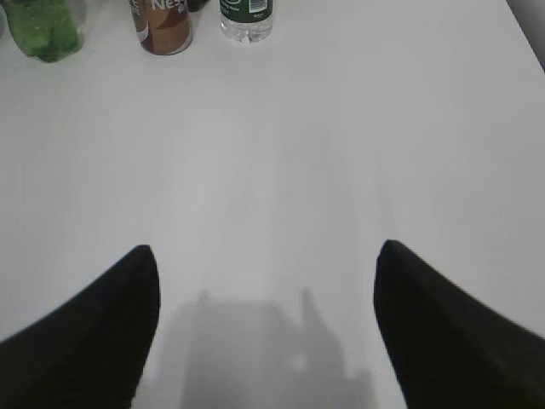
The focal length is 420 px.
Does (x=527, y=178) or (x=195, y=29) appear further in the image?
(x=195, y=29)

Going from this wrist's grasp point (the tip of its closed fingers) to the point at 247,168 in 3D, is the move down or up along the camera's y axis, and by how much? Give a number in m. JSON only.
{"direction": "up", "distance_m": 0.042}

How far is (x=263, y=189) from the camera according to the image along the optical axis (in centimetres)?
32.5

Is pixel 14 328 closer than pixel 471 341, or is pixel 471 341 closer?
pixel 471 341

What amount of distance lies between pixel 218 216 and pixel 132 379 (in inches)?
8.33

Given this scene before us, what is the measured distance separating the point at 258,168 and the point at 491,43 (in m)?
0.289

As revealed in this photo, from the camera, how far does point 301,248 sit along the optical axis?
0.974 ft

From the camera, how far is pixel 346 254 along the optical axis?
11.61 inches

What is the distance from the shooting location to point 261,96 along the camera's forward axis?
0.385m

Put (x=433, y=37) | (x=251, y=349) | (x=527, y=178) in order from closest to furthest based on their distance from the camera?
1. (x=251, y=349)
2. (x=527, y=178)
3. (x=433, y=37)

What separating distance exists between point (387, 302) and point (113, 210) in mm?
251

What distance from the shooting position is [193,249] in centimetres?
29.5

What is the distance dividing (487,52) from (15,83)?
456 millimetres

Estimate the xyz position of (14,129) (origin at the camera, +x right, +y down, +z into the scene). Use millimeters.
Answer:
(-219, -50, 355)

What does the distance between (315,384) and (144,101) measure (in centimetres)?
27.3

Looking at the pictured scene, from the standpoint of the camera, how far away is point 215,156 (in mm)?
343

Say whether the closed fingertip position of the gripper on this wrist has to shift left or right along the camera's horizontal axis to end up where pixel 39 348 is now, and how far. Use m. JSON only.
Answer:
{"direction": "left", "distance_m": 0.039}

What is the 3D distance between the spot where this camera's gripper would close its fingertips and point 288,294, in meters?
0.163

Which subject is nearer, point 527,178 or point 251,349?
point 251,349

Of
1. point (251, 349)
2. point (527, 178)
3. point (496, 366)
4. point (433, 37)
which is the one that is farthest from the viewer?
point (433, 37)

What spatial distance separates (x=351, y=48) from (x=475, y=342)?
1.293 feet

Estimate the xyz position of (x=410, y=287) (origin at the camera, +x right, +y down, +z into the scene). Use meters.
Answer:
(0.031, 0.022, 0.095)

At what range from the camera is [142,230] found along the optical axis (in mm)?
303

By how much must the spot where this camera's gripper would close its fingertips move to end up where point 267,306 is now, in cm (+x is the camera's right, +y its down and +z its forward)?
(-0.3, 5.1, 15.2)

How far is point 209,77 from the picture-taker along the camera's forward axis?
0.399m

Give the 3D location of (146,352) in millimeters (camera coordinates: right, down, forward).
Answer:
(-34, 43, 111)

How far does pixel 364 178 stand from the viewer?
33.3 cm
